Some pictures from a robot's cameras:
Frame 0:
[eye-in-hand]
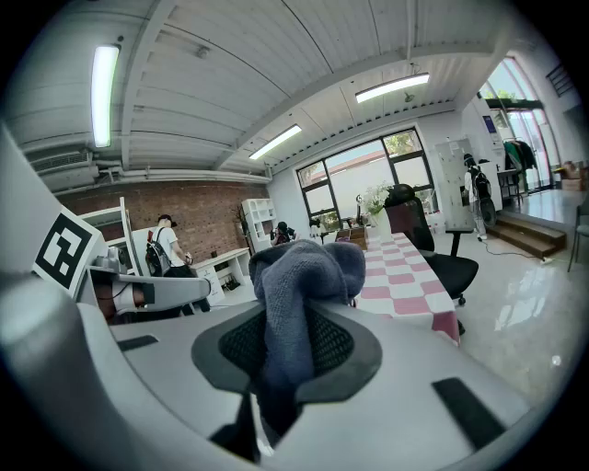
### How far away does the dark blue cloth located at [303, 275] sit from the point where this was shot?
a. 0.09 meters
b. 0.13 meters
a

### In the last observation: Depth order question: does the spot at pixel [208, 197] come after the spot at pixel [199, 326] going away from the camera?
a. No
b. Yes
b

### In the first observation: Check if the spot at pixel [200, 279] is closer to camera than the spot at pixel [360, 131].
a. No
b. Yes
b

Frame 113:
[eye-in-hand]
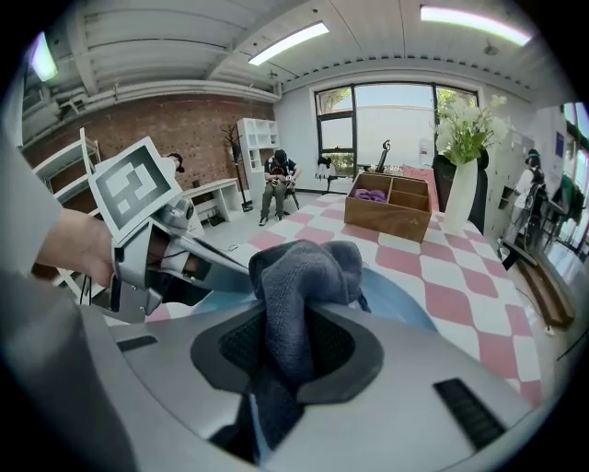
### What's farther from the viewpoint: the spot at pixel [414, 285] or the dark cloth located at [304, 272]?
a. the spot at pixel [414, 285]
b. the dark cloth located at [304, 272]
a

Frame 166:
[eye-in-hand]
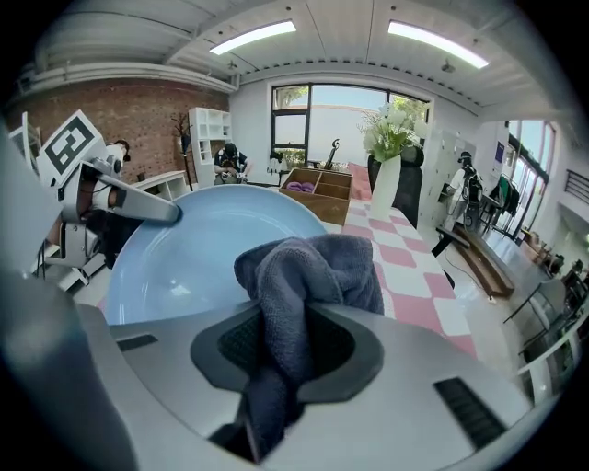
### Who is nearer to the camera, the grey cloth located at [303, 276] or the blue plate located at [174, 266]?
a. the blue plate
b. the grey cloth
b

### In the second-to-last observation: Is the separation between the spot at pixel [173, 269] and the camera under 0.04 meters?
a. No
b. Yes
a

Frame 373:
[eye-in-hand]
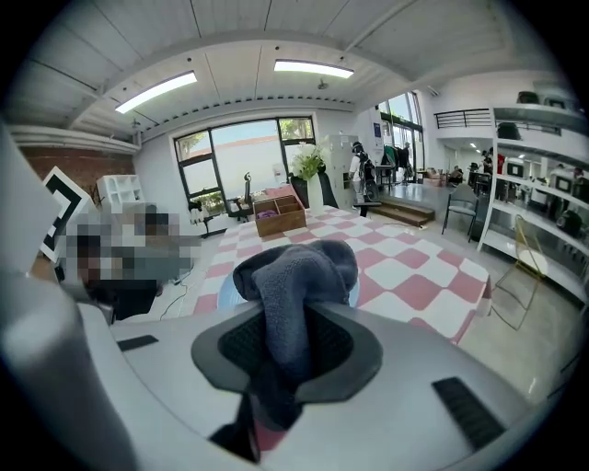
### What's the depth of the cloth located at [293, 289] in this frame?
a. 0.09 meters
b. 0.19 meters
a

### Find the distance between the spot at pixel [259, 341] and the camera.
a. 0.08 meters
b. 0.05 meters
a

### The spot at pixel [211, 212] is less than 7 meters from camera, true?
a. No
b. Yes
b

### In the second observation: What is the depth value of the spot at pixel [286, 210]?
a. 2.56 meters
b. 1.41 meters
a

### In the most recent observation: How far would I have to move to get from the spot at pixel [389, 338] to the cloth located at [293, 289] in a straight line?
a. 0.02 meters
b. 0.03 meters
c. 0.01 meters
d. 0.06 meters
d

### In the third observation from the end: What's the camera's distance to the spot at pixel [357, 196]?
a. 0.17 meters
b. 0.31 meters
b

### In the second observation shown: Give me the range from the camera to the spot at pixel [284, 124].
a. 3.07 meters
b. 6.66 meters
a

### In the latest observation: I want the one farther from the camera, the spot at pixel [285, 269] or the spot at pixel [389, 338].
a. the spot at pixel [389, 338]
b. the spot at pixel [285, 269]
b

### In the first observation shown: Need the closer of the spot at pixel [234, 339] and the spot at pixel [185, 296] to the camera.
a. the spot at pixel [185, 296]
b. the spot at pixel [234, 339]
b

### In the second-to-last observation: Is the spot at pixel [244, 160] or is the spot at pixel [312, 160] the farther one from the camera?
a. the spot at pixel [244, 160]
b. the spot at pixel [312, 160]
b

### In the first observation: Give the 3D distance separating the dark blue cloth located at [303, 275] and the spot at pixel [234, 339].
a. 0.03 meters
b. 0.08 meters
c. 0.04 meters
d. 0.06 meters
d

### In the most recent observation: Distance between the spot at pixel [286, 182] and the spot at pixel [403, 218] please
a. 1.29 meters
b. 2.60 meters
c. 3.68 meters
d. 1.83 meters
b

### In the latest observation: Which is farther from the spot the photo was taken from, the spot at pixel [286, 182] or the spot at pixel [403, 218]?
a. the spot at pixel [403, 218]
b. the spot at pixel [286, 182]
b

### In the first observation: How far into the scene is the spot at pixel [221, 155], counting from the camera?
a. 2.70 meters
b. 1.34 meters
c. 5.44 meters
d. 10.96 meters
a

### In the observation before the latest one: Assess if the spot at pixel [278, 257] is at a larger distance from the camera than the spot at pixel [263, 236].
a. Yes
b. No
b

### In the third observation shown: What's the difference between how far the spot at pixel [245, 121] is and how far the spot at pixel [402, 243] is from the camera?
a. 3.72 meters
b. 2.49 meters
b

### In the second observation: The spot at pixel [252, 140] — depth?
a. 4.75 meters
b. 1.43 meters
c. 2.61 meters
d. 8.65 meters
c

